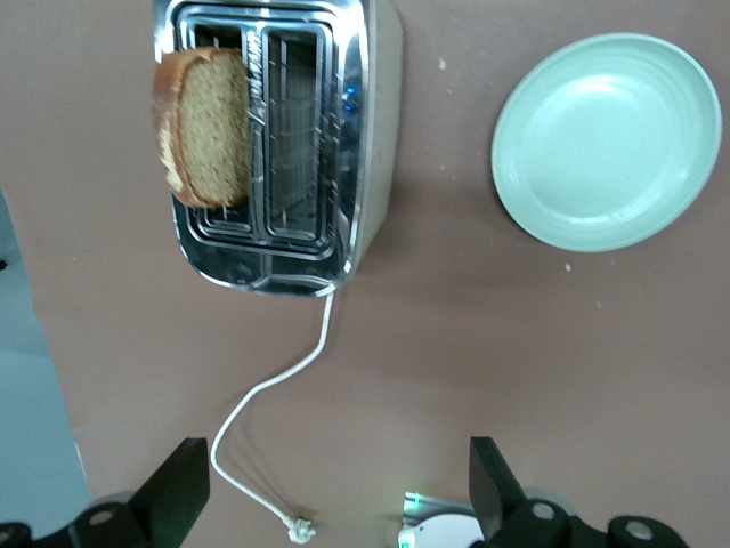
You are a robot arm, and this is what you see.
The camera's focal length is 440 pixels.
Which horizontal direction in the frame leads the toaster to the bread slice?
Left

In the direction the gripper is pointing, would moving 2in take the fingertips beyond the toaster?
Nope

